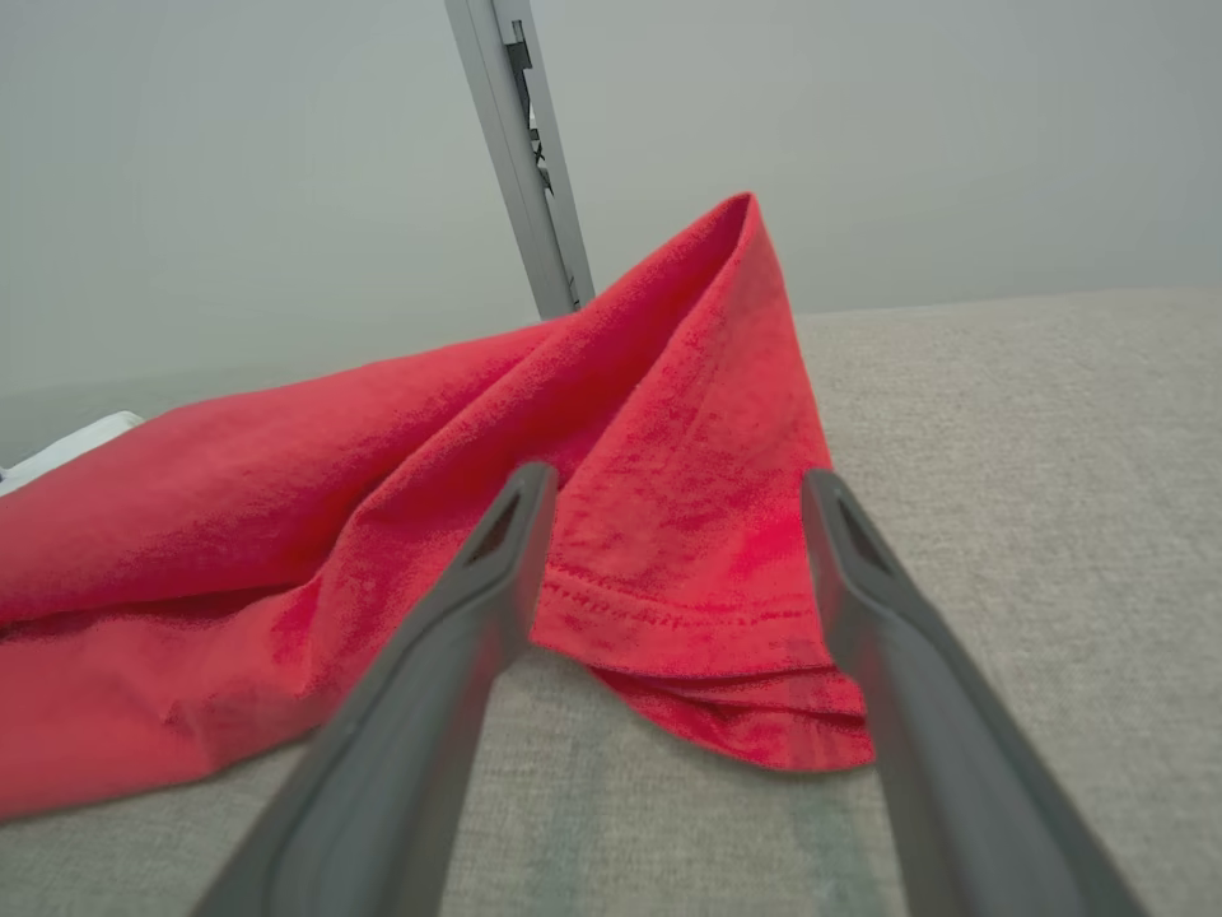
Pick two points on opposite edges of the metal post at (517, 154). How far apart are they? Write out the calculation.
True size ≈ 6.5 cm
Endpoints: (492, 160), (561, 145)
Size in the image = √((561 − 492)² + (160 − 145)²) = 71 px
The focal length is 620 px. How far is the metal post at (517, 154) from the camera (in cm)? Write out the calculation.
Depth = focal length × true size / size in the image = 620 × 6.5 / 71 = 56.8 cm
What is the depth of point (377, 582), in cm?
14.5
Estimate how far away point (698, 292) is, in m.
0.154
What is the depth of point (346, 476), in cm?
15.9
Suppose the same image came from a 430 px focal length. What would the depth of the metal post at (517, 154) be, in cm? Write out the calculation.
Depth = focal length × true size / size in the image = 430 × 6.5 / 71 = 39.4 cm
